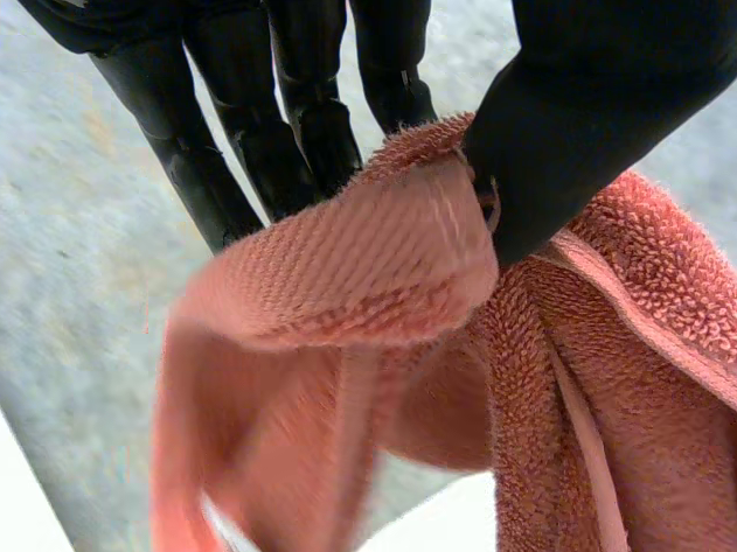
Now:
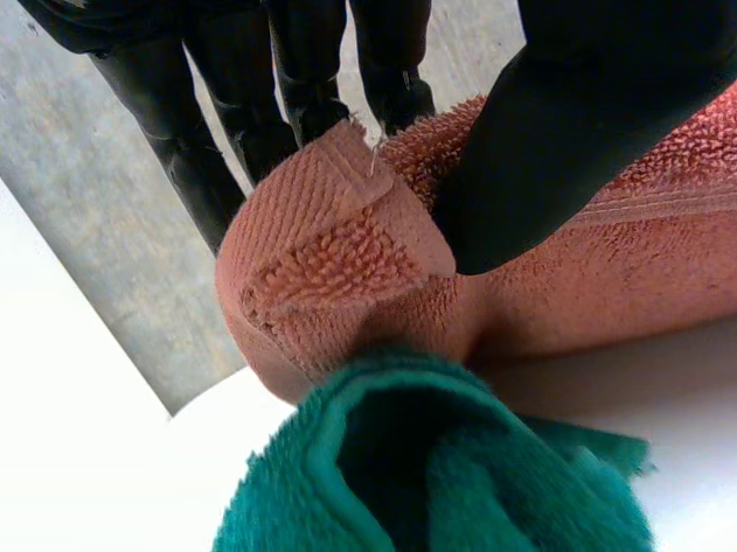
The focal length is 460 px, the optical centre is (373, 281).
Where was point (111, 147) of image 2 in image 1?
[125, 370]
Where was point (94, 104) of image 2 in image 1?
[113, 327]
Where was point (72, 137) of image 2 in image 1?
[86, 360]
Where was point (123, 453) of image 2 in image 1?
out of view
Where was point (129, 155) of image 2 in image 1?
[142, 378]
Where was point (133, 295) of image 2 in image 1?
[127, 533]
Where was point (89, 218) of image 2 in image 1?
[90, 446]
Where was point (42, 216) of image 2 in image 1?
[39, 444]
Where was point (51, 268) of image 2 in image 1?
[38, 506]
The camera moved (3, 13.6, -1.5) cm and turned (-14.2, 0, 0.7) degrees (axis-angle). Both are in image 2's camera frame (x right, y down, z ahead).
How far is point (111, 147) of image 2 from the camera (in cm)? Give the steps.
Match in image 1: (125, 370)
Lens distortion: small
With the camera's turn undone = (125, 370) rotated by (14.2, 0, -0.7) degrees = (130, 258)
Parallax in y = 258 - 147 = 111 px
Pixels from centre = 258 - 281 = -23 px
Depth = (focal length * move down - pixels from centre * move ahead) / parallax = (460 * 13.6 - (-23) * (-1.5)) / 111 = (6256 - 34.5) / 111 = 6221.5 / 111 = 56.0 cm
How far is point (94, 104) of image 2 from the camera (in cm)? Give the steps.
Match in image 1: (113, 327)
Lens distortion: small
With the camera's turn undone = (113, 327) rotated by (14.2, 0, -0.7) degrees = (112, 216)
Parallax in y = 216 - 104 = 112 px
Pixels from centre = 216 - 281 = -65 px
Depth = (focal length * move down - pixels from centre * move ahead) / parallax = (460 * 13.6 - (-65) * (-1.5)) / 112 = (6256 - 97.5) / 112 = 6158.5 / 112 = 55.0 cm
